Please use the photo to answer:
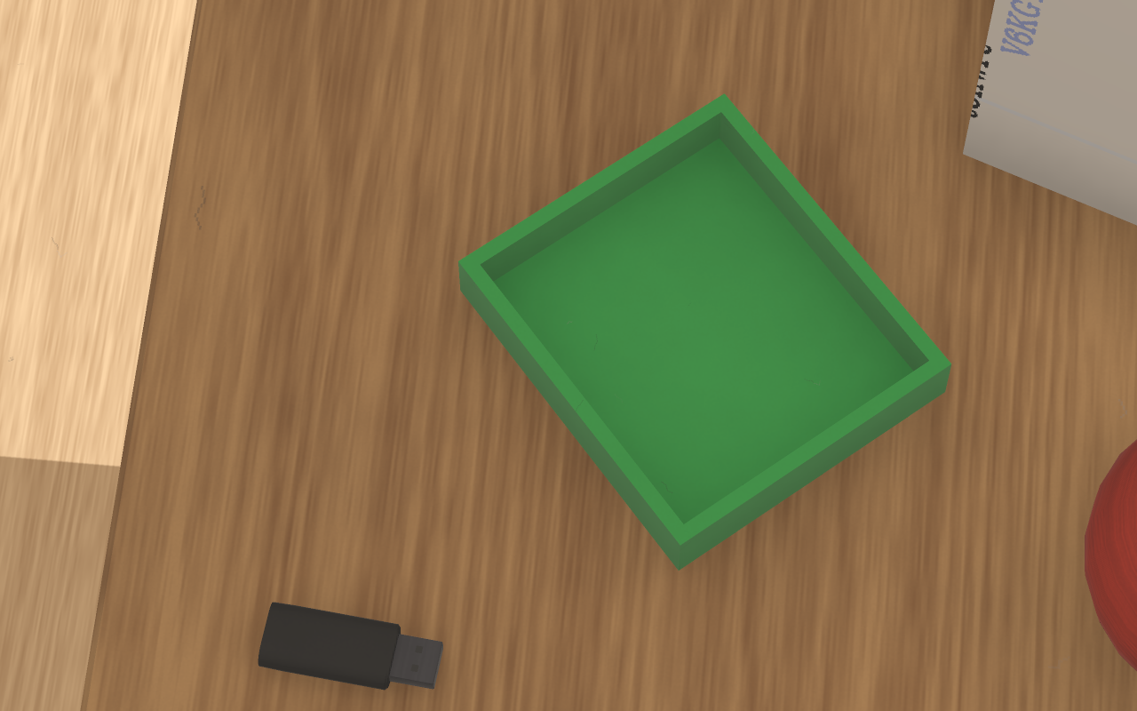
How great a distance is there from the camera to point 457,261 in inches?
37.13

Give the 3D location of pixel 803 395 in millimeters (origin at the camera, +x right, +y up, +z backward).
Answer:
(64, -11, -922)

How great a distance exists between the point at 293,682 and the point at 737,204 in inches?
7.24

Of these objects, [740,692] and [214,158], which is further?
[214,158]

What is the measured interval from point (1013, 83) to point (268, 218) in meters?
0.210

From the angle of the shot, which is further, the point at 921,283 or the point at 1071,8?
the point at 921,283

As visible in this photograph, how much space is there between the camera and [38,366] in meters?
1.685

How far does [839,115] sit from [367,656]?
0.691ft

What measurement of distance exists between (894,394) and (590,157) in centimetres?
11.7

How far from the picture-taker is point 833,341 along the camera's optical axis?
0.929 meters

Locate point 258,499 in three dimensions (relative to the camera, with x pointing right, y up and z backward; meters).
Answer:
(-0.084, -0.039, -0.913)

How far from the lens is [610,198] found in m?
0.942

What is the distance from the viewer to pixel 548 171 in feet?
3.134

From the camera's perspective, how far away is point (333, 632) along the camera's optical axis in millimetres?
887

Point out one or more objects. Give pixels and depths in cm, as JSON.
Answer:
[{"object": "USB stick", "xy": [346, 649], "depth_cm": 88.5}]

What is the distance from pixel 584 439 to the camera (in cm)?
91.2

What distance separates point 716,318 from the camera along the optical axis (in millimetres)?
932
